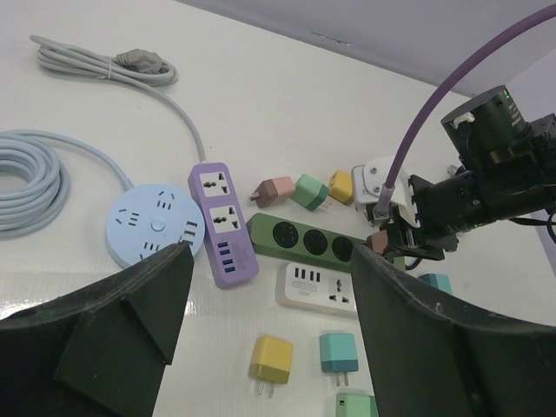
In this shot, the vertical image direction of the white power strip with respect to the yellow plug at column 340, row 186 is down.
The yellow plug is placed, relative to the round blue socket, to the right in this shot.
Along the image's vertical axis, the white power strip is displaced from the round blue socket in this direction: down.
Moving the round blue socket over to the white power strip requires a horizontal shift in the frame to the right.
